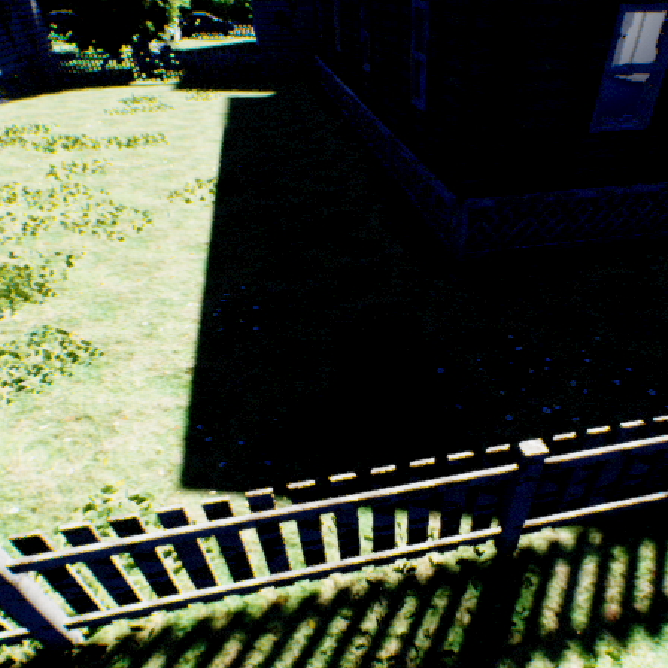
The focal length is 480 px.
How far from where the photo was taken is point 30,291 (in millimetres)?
8293

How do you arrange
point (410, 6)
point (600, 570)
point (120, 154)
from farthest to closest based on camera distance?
1. point (120, 154)
2. point (410, 6)
3. point (600, 570)

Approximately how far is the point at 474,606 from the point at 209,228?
8.76 metres

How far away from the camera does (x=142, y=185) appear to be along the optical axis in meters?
12.8

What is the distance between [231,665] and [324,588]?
0.85m

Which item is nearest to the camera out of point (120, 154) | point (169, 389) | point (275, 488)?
point (275, 488)

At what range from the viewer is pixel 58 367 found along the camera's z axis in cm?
663

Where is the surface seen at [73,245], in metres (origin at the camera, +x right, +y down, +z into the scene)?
(-4.87, -1.59, 9.94)

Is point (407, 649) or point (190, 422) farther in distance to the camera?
point (190, 422)

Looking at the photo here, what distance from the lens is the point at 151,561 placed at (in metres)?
3.29

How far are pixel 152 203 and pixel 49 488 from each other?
8170 mm

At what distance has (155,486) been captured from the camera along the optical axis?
4820mm

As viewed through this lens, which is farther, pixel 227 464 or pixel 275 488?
pixel 227 464

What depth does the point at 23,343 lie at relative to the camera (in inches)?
282

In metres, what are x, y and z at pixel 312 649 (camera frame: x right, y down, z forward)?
(-0.15, 2.38, 3.38)

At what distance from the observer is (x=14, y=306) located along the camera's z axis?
8.01 m

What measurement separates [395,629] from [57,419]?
4.49 meters

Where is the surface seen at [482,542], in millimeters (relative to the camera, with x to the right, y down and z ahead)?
(1291, 1812, 3844)

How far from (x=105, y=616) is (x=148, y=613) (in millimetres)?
297

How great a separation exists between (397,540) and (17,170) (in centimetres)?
1487

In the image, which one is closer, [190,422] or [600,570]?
[600,570]

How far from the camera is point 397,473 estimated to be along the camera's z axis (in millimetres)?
4678

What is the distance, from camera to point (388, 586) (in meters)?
3.71
